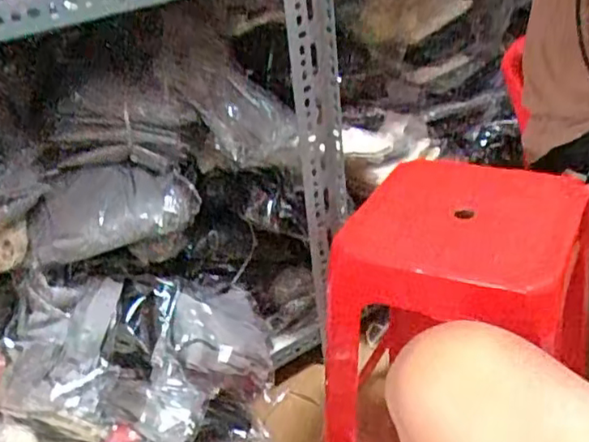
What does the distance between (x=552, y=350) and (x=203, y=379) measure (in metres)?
0.610

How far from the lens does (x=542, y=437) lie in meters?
0.426

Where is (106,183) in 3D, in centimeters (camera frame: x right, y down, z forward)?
(-26.3, -5.2, 90.1)

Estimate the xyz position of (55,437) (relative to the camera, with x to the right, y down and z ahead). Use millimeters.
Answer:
(-306, 277, 817)

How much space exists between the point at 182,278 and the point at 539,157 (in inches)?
22.87

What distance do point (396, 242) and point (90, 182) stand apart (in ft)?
1.497

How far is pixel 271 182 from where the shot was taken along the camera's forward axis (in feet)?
3.288

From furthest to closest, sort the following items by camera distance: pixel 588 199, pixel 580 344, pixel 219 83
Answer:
1. pixel 580 344
2. pixel 219 83
3. pixel 588 199

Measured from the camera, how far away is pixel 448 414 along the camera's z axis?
1.501ft

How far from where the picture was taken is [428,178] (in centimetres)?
88.1

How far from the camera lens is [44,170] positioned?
864mm

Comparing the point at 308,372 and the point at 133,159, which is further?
the point at 308,372

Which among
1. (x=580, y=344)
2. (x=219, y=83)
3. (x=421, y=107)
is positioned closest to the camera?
(x=219, y=83)

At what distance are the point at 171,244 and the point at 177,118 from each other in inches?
7.64

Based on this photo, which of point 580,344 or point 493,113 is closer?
point 580,344

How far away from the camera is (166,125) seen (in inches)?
36.94

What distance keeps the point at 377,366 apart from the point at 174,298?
374 millimetres

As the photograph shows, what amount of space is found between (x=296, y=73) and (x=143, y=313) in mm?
413

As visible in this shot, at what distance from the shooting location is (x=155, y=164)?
94.8 centimetres

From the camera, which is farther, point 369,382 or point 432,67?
point 432,67

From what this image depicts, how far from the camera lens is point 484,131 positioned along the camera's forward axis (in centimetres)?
131.5

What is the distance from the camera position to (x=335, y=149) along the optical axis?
3.173 feet

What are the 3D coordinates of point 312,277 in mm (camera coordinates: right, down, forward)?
(32, 101, 1124)
